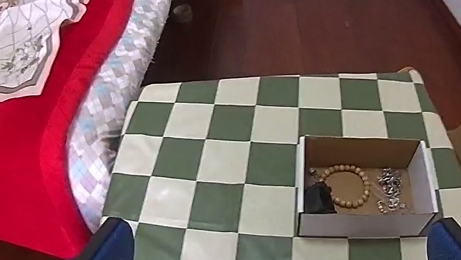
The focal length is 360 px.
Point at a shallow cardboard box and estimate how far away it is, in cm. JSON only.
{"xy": [319, 152], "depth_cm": 50.4}
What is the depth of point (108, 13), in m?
0.760
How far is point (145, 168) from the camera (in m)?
0.527
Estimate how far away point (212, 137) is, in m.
0.568
